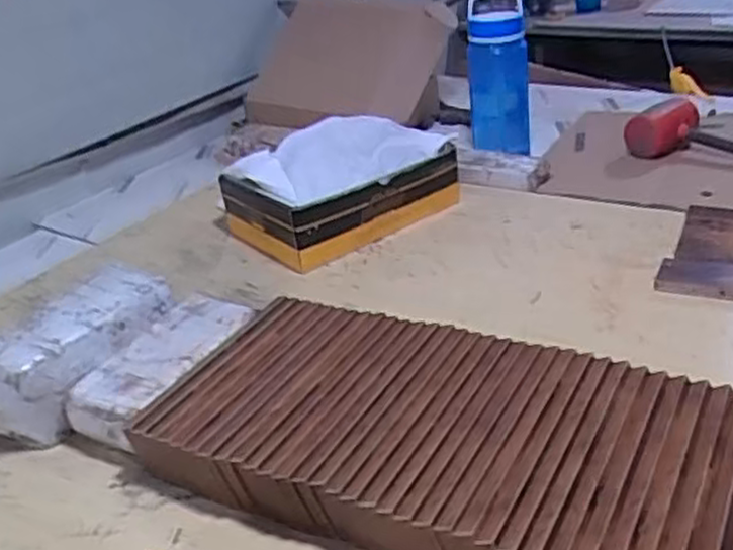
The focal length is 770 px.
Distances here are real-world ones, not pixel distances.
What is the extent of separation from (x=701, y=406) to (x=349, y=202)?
1.971 ft

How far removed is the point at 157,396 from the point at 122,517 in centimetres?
12.0

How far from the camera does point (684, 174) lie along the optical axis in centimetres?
123.6

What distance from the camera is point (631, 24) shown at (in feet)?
7.739

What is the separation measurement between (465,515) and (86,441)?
443 mm

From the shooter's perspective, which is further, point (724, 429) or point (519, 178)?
point (519, 178)

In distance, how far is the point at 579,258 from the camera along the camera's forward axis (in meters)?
1.019

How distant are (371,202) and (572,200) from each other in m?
0.329

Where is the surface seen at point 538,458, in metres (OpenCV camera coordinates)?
(0.139, 0.148, 0.617)

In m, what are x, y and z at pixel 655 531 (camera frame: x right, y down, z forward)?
(0.205, 0.182, 0.538)

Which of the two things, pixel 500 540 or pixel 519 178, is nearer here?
pixel 500 540

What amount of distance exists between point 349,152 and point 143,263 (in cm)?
36.9

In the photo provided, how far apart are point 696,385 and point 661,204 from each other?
538 mm

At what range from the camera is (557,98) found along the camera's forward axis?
174.1 centimetres

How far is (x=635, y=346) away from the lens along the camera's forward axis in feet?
2.756

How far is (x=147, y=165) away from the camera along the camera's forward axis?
1.659 m

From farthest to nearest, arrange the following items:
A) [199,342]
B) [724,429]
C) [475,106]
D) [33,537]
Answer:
1. [475,106]
2. [199,342]
3. [33,537]
4. [724,429]

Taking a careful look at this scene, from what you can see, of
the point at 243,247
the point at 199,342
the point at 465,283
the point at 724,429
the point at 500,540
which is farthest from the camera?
the point at 243,247

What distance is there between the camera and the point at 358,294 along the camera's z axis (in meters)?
1.025

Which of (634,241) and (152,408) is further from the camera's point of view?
(634,241)

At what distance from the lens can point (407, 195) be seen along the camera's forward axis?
3.802ft

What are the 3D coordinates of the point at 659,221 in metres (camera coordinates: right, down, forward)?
(0.415, -0.075, 1.073)

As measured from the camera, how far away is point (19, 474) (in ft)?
2.580
